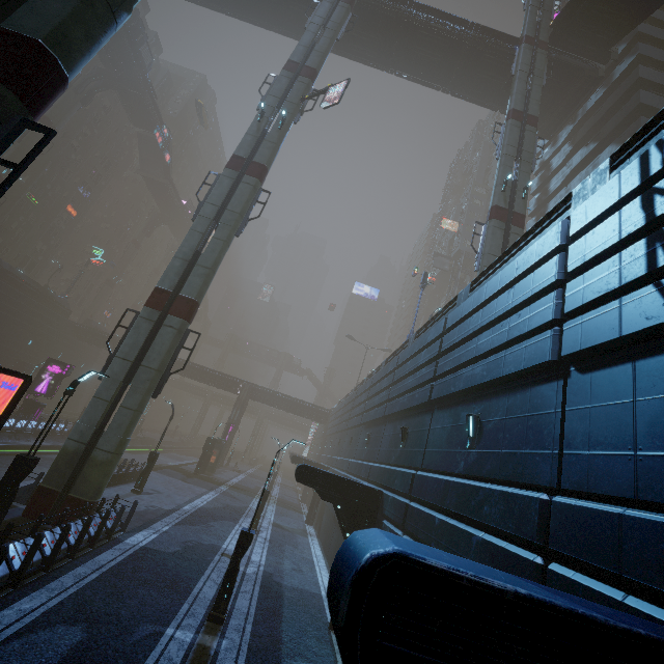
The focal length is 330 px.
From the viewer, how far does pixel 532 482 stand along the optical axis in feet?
20.0

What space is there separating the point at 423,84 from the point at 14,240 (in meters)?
57.3

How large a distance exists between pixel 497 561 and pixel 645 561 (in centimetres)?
277

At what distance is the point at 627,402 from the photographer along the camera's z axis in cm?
484

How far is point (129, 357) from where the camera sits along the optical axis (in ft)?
47.8

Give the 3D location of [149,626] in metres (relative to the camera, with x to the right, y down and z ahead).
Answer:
(-4.84, 7.82, 8.83)

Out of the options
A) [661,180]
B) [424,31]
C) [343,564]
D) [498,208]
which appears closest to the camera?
[343,564]

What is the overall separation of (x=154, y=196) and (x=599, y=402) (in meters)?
70.4

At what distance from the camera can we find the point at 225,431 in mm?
42719

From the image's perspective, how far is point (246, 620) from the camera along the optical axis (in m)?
10.6

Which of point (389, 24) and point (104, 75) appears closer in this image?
point (389, 24)

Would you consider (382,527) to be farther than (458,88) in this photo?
No

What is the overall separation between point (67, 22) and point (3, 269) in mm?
42879

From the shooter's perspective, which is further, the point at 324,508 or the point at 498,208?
the point at 324,508

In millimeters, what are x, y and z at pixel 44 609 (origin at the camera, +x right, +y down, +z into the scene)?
(-7039, 6785, 8117)

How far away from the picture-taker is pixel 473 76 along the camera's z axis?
3089 centimetres

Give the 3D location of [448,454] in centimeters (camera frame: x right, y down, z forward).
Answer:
(336, 354, 957)

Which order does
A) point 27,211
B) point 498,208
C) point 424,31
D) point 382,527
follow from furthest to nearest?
point 27,211 → point 424,31 → point 498,208 → point 382,527

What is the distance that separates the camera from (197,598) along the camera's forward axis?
11000 mm

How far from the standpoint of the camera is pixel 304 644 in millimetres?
10414

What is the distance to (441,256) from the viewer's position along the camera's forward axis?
5544 cm

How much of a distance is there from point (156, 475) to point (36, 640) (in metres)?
22.5

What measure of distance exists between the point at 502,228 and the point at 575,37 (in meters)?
21.1
